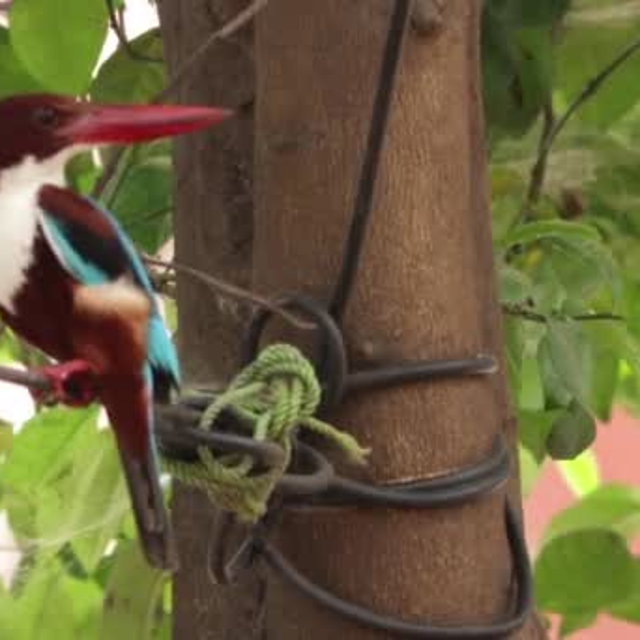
Could you estimate how far the green rope at x=272, y=418 is from the camera?
A: 0.26 m
B: 1.25 m
C: 0.57 m
D: 0.12 m
B
Estimate the camera's range to the bird at x=73, y=270.
A: 1.17 m
B: 2.14 m
A
What depth does the camera see pixel x=79, y=277 at?
A: 1.18 m
B: 0.75 m
A
pixel x=407, y=193 further than 0.7 m from cam
A: Yes
B: No
A
For this image, is pixel x=438, y=352 less than 2 m away from the camera?
A: No
B: Yes
B
What's the camera's distance to pixel x=466, y=551?
A: 2.34 m
B: 1.31 m
B
